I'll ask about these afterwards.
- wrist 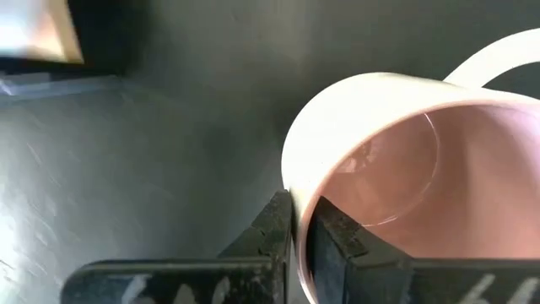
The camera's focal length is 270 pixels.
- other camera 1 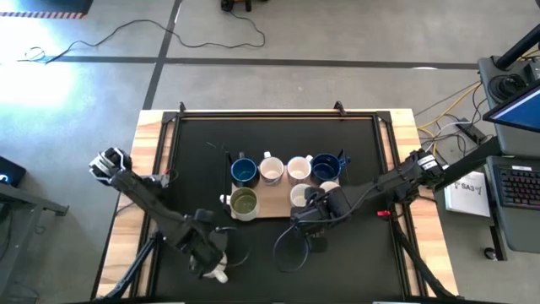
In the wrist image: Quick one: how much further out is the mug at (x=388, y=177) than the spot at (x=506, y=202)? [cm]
Depth difference is 3.3cm.

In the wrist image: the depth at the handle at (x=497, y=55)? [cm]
It's roughly 16.9cm from the lens.

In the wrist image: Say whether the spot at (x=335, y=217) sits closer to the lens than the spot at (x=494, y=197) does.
Yes

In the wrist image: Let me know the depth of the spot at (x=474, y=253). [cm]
It's roughly 11.8cm from the lens.

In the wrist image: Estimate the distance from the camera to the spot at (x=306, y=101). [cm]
The spot at (x=306, y=101) sits about 17.5cm away.

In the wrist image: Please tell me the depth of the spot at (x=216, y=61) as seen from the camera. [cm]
Roughly 16.8cm.

